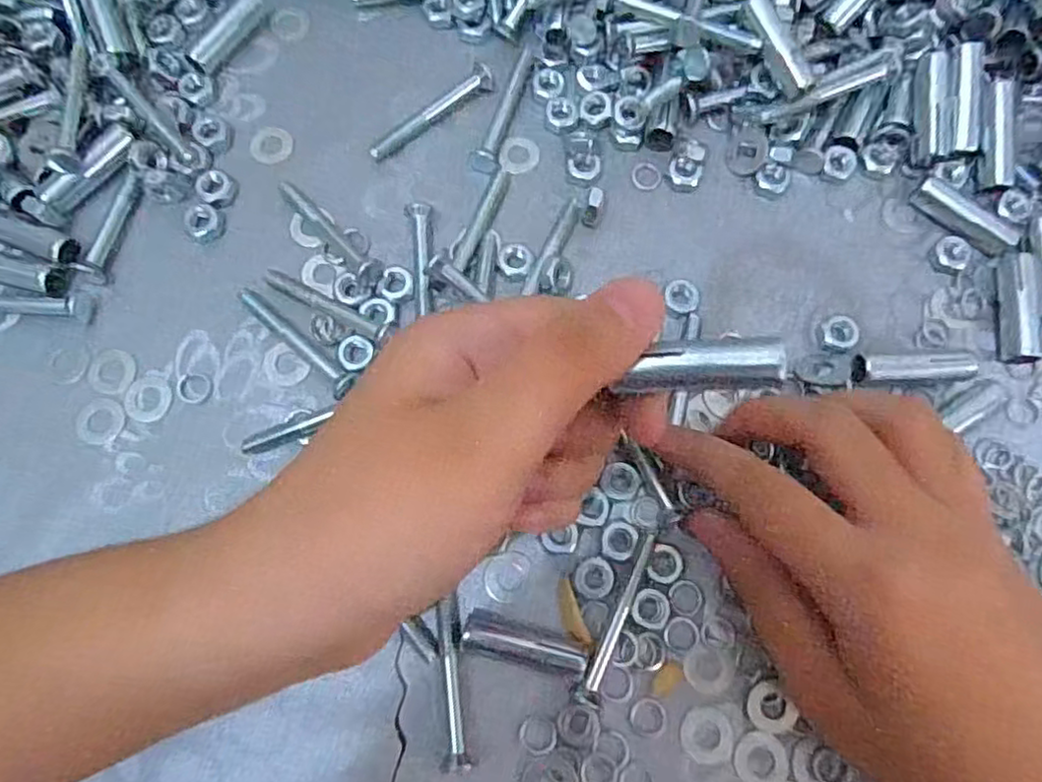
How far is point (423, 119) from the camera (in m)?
0.261
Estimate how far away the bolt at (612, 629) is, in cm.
21.4
